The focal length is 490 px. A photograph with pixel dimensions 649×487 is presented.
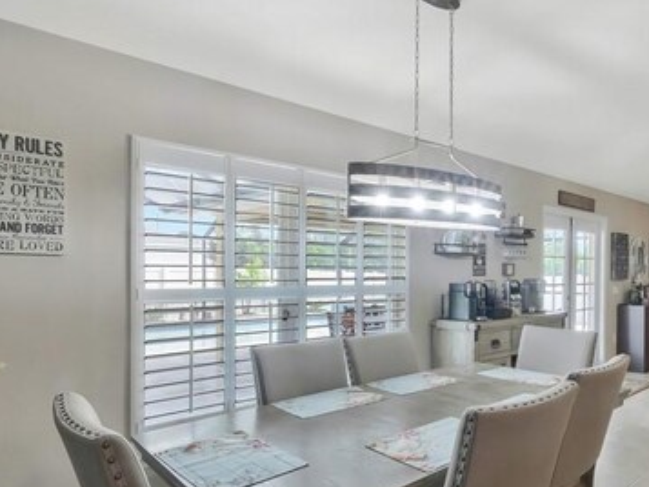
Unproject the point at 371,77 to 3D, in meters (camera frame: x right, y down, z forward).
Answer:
(0.30, -0.93, 2.87)

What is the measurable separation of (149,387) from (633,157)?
15.3ft

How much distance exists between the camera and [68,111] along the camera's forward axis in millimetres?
2475

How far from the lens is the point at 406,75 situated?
2845 millimetres

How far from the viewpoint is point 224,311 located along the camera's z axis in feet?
9.29

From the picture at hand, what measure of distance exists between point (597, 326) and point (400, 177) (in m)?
5.07

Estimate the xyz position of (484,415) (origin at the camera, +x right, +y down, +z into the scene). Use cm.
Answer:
(41, 44, 117)

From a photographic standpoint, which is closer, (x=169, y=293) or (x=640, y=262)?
(x=169, y=293)

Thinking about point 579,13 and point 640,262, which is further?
point 640,262

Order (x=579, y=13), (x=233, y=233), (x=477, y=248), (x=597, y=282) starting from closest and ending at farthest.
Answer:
(x=579, y=13) → (x=233, y=233) → (x=477, y=248) → (x=597, y=282)

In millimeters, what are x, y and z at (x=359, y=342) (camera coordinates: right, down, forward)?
(205, 546, 2652)

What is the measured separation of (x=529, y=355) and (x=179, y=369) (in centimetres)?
197

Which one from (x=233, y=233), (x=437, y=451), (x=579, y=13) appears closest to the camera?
(x=437, y=451)

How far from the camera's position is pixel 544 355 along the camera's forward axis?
8.73 feet

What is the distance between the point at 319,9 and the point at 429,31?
56 centimetres

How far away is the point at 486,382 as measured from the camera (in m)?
2.35

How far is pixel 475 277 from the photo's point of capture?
13.5ft

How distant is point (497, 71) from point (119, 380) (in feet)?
8.62

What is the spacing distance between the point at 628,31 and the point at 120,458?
2.91 meters

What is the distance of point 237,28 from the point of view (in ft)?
7.95

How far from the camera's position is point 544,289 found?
4823mm

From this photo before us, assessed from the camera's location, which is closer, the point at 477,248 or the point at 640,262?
the point at 477,248

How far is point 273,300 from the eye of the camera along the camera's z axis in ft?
9.82
